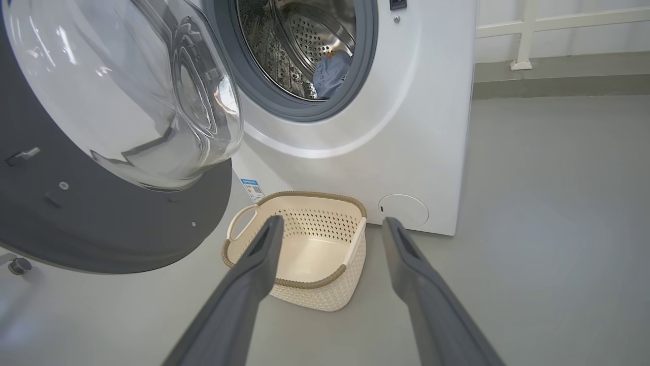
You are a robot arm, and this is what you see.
Does the machine located at <406, 126> lie beyond 20 cm of the camera?
yes
Give me the difference in range between the clothes located at <330, 71> and the basket located at <305, 284>, the first being farther. Answer in centimeters.
approx. 16.1 cm
Checking: how far is the white rail located at <523, 31> from my camera right now? Answer in centimeters.
approx. 77.5 cm
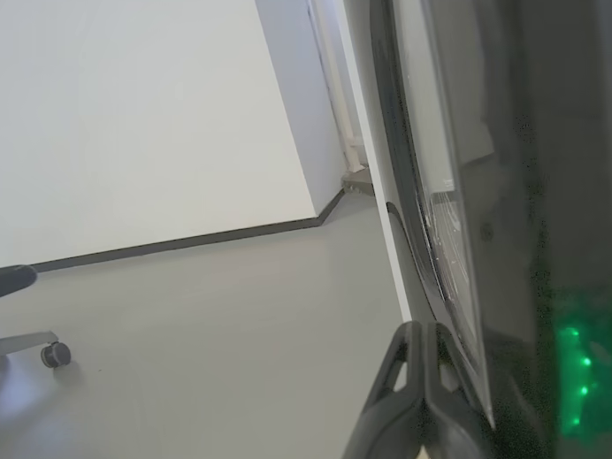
Does the surface at <88, 248> lie beyond 500 cm of the camera?
no
Give me the difference in range between the surface at <10, 126> and the surface at <300, 341>, the first being farther. Answer in centimeters.
approx. 97.8 cm
Checking: how far is the surface at <183, 334> from my camera right now? Answer in centimeters.
approx. 115.7 cm
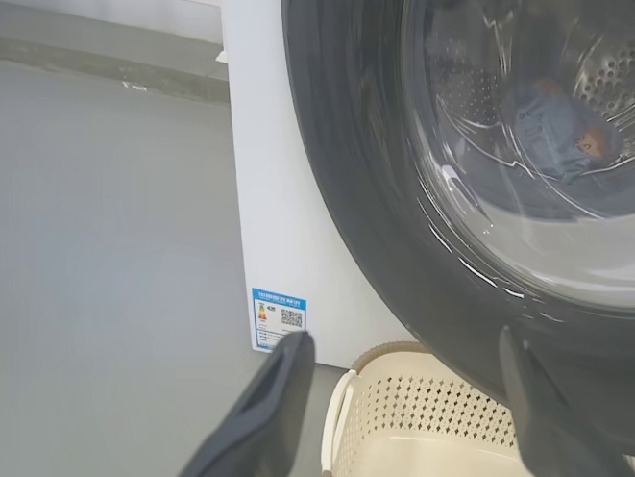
Does the blue label located at <277, 314> lie beyond 80 cm of the camera?
no
Checking: how far is the surface at <76, 440> from my camera right now? Answer in centimeters.
approx. 54.3 cm
